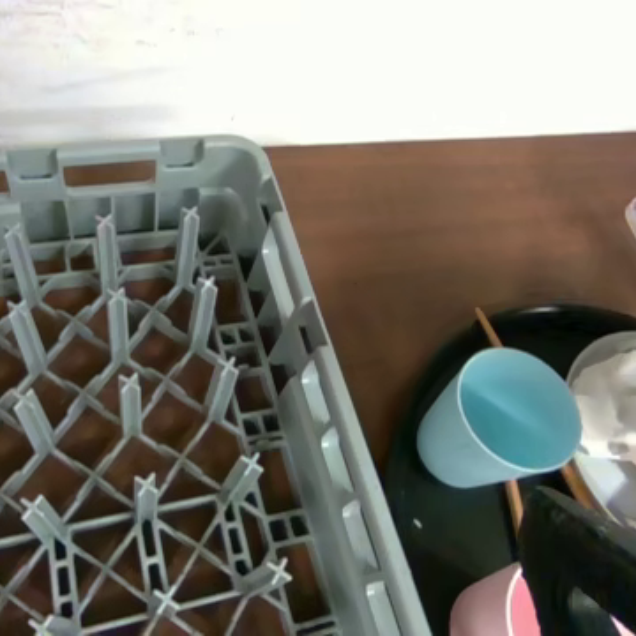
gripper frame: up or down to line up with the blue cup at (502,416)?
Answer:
down
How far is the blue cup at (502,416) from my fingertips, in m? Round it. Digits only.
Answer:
0.32
